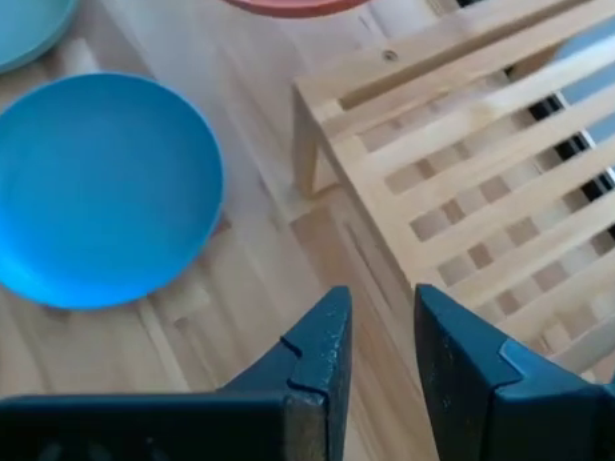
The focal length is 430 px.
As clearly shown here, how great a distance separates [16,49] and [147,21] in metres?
0.117

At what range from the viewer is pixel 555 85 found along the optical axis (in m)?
0.242

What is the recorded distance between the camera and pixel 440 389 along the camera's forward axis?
0.081 m

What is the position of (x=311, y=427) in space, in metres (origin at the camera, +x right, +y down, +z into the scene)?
(0.000, 0.020, 0.044)

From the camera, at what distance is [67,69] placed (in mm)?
415

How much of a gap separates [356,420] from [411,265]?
19.7cm

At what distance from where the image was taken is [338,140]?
0.229 metres

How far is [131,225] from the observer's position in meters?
0.379

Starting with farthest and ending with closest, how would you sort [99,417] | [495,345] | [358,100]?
[358,100]
[495,345]
[99,417]

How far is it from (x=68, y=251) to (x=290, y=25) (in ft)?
0.962

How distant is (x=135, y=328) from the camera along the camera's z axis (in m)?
0.364

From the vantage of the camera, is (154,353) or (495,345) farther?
(154,353)

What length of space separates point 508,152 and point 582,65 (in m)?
0.079

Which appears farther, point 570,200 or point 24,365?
point 570,200

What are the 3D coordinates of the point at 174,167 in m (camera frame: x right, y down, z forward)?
(-0.116, -0.055, 0.390)

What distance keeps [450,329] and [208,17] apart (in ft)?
1.451

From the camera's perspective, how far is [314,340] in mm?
73

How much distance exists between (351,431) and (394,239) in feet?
0.686

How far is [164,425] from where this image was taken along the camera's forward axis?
0.036 metres

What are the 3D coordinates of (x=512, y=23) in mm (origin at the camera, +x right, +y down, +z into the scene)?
(125, -126, 251)

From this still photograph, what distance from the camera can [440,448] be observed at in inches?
3.26

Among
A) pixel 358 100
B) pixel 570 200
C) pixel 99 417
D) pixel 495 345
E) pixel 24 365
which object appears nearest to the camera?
pixel 99 417

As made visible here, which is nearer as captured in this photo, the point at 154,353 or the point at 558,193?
the point at 558,193
